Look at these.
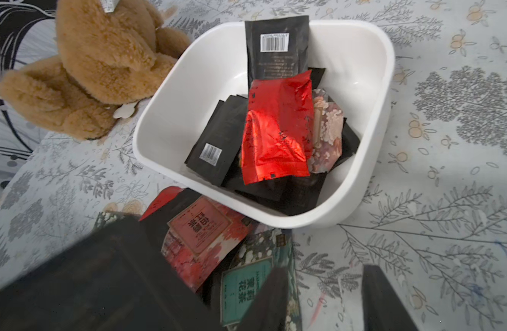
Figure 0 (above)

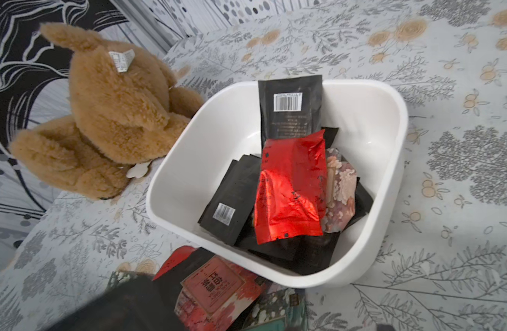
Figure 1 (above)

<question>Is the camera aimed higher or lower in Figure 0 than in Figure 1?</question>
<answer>lower</answer>
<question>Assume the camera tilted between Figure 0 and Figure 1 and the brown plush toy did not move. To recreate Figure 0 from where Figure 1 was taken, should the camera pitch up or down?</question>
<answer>down</answer>
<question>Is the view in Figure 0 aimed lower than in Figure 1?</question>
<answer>yes</answer>
